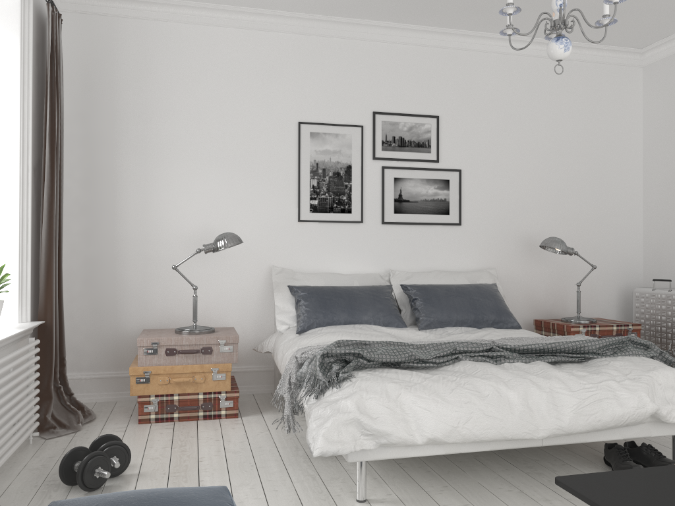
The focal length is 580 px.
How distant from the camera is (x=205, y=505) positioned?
5.21 feet

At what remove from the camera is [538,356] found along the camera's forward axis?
3163 millimetres

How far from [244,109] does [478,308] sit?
2.39 m

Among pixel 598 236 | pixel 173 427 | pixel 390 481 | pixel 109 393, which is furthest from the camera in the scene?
pixel 598 236

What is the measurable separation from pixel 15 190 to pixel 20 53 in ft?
2.70

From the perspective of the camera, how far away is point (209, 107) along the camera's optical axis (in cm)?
457

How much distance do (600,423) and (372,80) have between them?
3282 mm

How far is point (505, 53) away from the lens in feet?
17.0

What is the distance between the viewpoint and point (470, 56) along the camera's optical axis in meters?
5.11

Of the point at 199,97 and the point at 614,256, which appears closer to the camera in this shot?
the point at 199,97

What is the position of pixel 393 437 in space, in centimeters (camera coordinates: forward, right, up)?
(242, 23, -76)

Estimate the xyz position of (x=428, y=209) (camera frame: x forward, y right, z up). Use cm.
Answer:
(500, 77, 37)

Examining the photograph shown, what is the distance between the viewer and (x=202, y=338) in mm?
3842

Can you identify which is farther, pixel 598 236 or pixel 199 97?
pixel 598 236

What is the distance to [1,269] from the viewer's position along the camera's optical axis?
3283 millimetres

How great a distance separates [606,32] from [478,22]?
2300 mm

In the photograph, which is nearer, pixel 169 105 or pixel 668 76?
pixel 169 105

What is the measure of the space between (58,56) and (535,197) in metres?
3.96

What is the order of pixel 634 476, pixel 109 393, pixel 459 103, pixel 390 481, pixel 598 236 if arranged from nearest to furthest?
pixel 634 476, pixel 390 481, pixel 109 393, pixel 459 103, pixel 598 236

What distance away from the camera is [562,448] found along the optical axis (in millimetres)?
3301

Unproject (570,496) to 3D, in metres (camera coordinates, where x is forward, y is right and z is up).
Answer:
(2.63, 1.05, -1.10)

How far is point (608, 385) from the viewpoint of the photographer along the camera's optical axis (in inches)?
109

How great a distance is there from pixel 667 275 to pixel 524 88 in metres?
2.11
